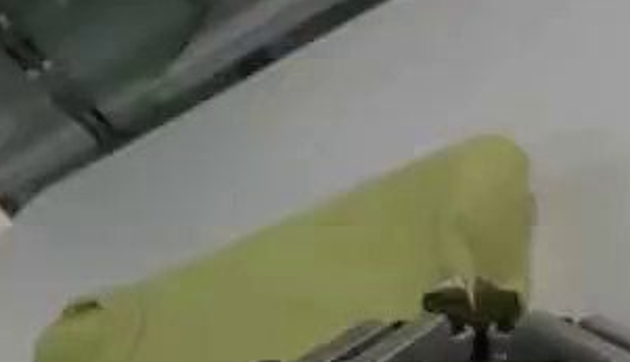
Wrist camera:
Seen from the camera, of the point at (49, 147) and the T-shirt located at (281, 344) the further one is the point at (49, 147).
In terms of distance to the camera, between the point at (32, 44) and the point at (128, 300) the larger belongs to the point at (32, 44).
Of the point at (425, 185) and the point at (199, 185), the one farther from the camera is the point at (199, 185).
